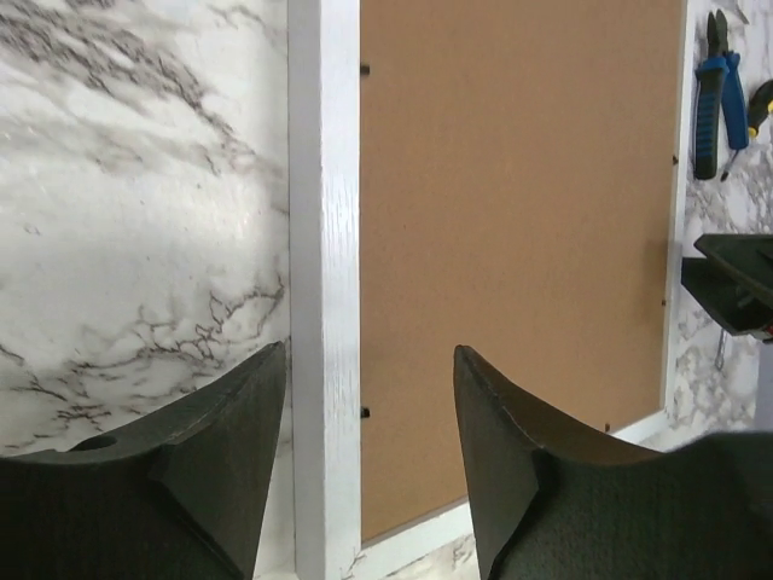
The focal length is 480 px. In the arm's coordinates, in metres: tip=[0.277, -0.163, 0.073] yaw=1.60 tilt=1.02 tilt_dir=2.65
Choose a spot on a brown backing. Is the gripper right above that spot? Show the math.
Brown backing: pixel (519, 120)
Going straight down, the gripper lands at: (285, 337)
Gap right in the image ≈ 0.129 m
Gap up in the image ≈ 0.109 m
Image right, in the arm's axes = (cos(yaw), sin(yaw)) = (cos(1.60), sin(1.60)) = (-0.029, 1.000)
Image up, in the arm's axes = (-sin(yaw), cos(yaw)) = (-1.000, -0.029)
Move = gap right × image right + gap up × image up = 0.129 × (-0.029, 1.000) + 0.109 × (-1.000, -0.029) = (-0.113, 0.126) m
New position = tip + move = (0.277, -0.163) + (-0.113, 0.126) = (0.164, -0.037) m
Distance to move = √((-0.113)² + 0.126²) = 0.169 m
Lined up (within 0.02 m)? 0.169 ≥ 0.02, so no
